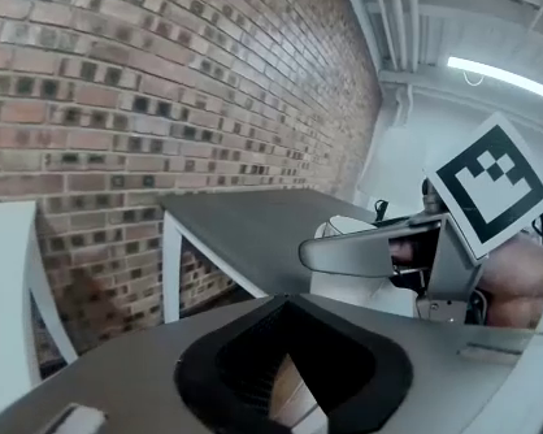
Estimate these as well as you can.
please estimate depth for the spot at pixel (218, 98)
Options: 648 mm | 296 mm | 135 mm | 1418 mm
648 mm
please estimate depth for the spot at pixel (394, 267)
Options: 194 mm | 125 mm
125 mm
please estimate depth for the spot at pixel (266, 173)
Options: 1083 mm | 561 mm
1083 mm
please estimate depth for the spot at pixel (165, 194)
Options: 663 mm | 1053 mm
663 mm
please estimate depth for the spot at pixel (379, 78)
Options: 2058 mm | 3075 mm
2058 mm
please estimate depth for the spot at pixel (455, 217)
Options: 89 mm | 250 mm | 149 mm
89 mm
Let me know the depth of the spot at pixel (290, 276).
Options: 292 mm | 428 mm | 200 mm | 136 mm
428 mm
